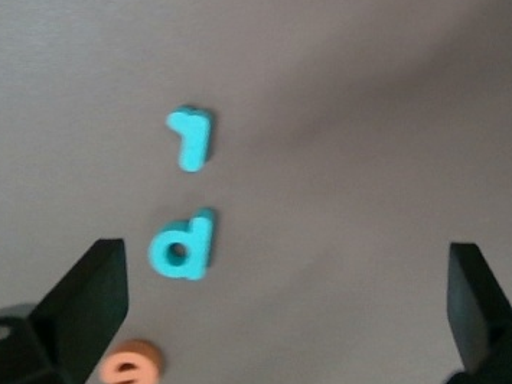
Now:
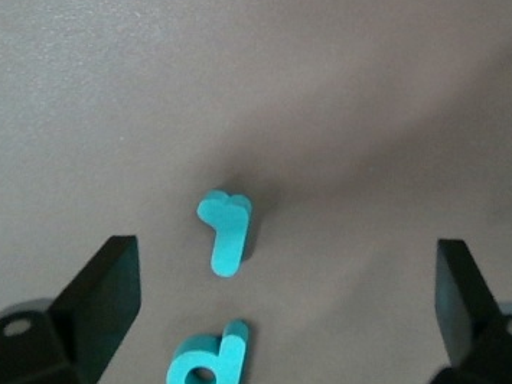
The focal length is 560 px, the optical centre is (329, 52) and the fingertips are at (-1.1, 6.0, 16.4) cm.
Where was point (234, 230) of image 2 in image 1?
[197, 136]
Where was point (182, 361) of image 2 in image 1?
[161, 238]
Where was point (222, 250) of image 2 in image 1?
[188, 152]
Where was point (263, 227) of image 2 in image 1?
[221, 133]
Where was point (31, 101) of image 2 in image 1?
[32, 44]
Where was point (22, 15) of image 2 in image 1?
out of view
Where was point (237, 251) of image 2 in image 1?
[200, 153]
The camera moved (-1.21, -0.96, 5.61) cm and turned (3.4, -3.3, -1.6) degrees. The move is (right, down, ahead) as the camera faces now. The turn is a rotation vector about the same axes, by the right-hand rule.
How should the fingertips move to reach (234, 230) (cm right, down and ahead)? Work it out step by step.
In image 1: (197, 136)
Lens distortion: small
Without the rotation = (197, 136) rotated by (-3.4, 3.3, 1.6) degrees = (227, 166)
Disparity in y = 166 - 230 = -64 px
Pixels from centre = 166 - 52 = 114 px
Depth = (focal length * move down - pixels from centre * move ahead) / disparity = (560 * (-0.96) - 114 * 5.61) / (-64) = (-537.6 - 639.54) / (-64) = -1177.14 / (-64) = 18.4 cm
Right of the camera = (x - centre x) * depth / focal length = (234 - 329) * 18.4 / 560 = -3.1 cm
Down from the camera = (y - centre y) * depth / focal length = (230 - 52) * 18.4 / 560 = 5.8 cm
From the fingertips = (right, down, depth) - fingertips = (-3.1, 5.8, 18.4) - (-1.1, 6.0, 16.4) = (-2.0, -0.2, 2.0) cm
If I closed now, would that point be between the fingertips? no
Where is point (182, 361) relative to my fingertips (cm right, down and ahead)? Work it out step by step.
In image 1: (161, 238)
Lens distortion: small
Without the rotation = (161, 238) rotated by (-3.4, 3.3, 1.6) degrees = (187, 268)
Disparity in y = 268 - 361 = -93 px
Pixels from centre = 268 - 52 = 216 px
Depth = (focal length * move down - pixels from centre * move ahead) / disparity = (560 * (-0.96) - 216 * 5.61) / (-93) = (-537.6 - 1211.76) / (-93) = -1749.36 / (-93) = 18.8 cm
Right of the camera = (x - centre x) * depth / focal length = (182 - 329) * 18.8 / 560 = -4.9 cm
Down from the camera = (y - centre y) * depth / focal length = (361 - 52) * 18.8 / 560 = 10.4 cm
From the fingertips = (right, down, depth) - fingertips = (-4.9, 10.4, 18.8) - (-1.1, 6.0, 16.4) = (-3.8, 4.4, 2.4) cm
If I closed now, would that point be between the fingertips? no
